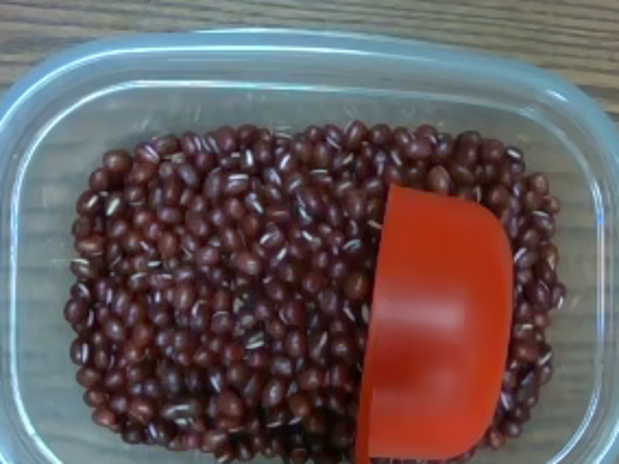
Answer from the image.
<question>I'd like the real length of the scoop at (445, 277), please.</question>
<answer>5.4 centimetres.</answer>
<question>Between the scoop at (445, 277) and the bowl at (144, 83), what's closest to the camera?</question>
<answer>The scoop.</answer>
<question>How far apart are the scoop at (445, 277) and the bowl at (144, 83) in real space, point to point?</question>
<answer>8.5 centimetres.</answer>
